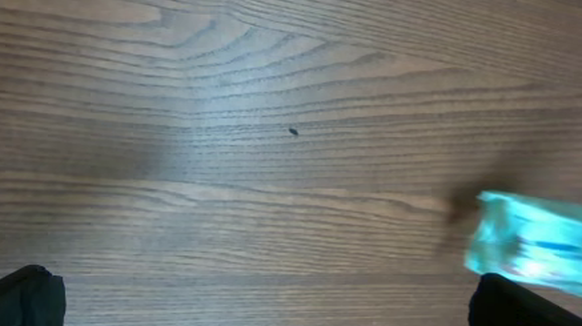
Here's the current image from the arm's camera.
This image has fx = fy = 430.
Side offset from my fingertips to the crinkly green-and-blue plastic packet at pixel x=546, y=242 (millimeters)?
227 mm to the right.
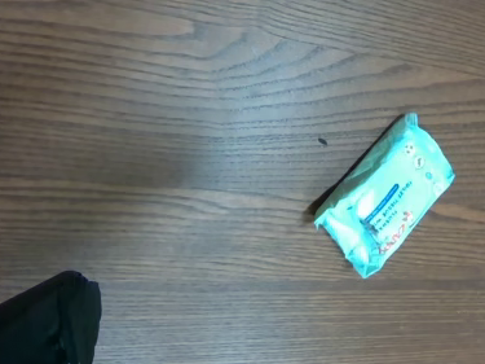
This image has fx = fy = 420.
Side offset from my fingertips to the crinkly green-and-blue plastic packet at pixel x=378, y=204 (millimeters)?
69 mm to the right.
